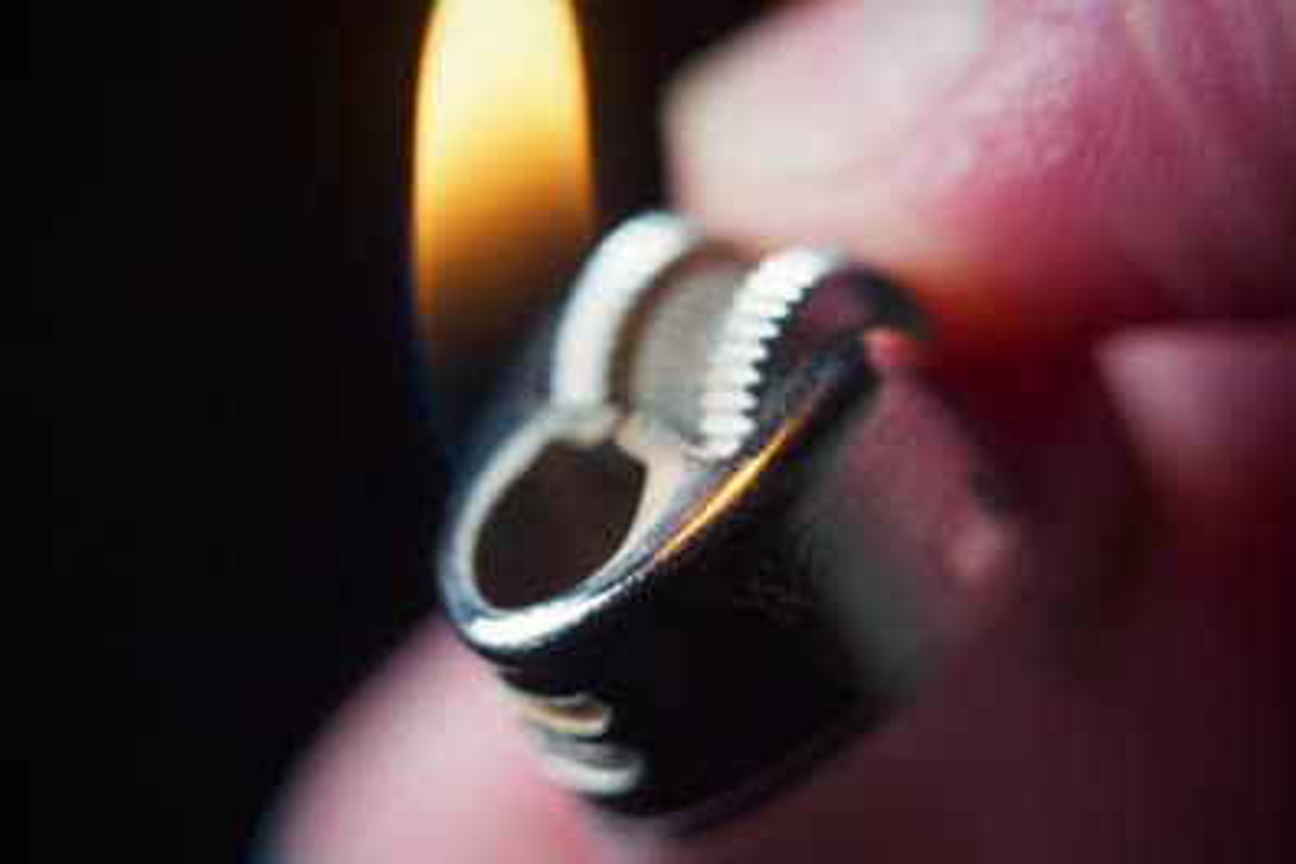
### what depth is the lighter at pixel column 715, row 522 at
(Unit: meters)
~0.080 m

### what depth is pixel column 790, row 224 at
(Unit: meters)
~0.103 m

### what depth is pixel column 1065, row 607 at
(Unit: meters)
~0.103 m

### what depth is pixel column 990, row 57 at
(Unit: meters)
~0.092 m

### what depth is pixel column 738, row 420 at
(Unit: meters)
~0.084 m

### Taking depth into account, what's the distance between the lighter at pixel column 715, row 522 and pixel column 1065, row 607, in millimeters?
~28 mm

